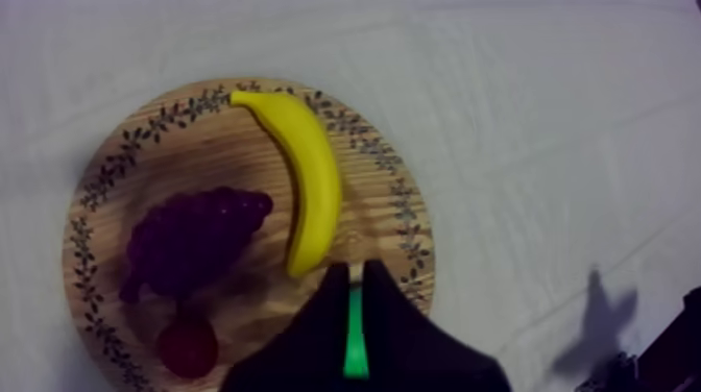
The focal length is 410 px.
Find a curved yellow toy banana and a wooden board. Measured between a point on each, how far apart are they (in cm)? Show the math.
Curved yellow toy banana: at (283, 114), depth ≈ 31.4 cm
Wooden board: at (191, 146), depth ≈ 31.3 cm
Offset across the image ≈ 8.1 cm
Depth offset = 31.4 − 31.3 = 0.1 cm
Straight-line distance = √(offset across the image² + depth offset²) = √(8.1² + 0.1²) = 8.1 cm
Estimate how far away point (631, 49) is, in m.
0.490
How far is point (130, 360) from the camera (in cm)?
29.1
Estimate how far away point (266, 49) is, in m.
0.348
